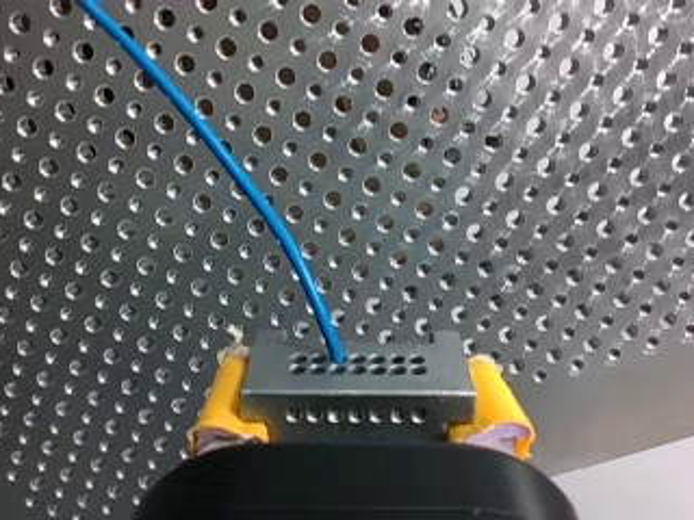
the perforated table located at (590, 163) observed depth (inches): 12.2
point (122, 267) distance from lens (inches): 13.0
point (530, 131) z distance from camera (inches): 12.1
camera depth of point (499, 83) (inches): 11.7
